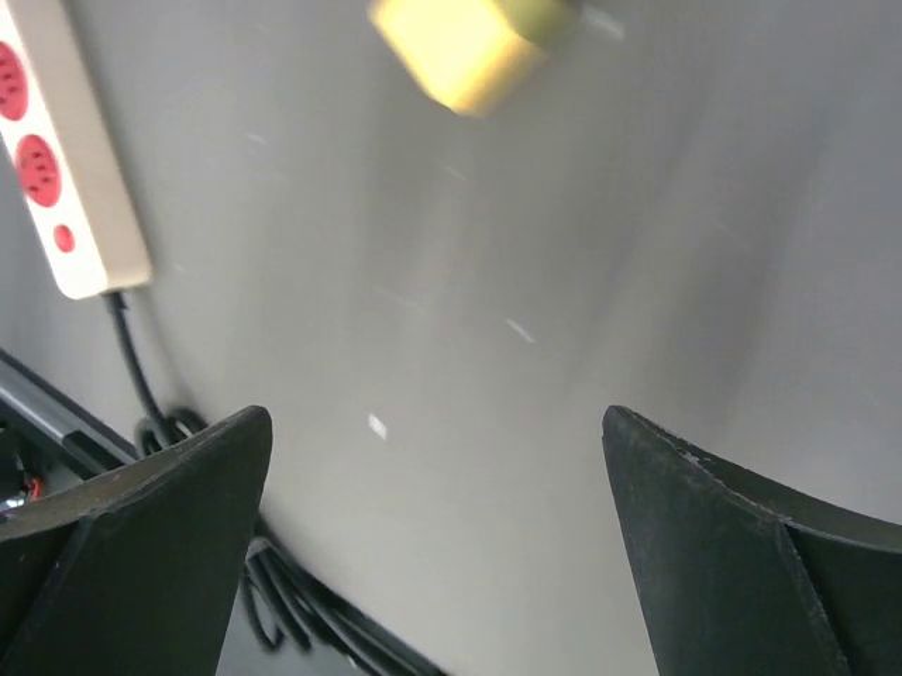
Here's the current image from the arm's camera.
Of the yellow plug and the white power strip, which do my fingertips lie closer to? The yellow plug
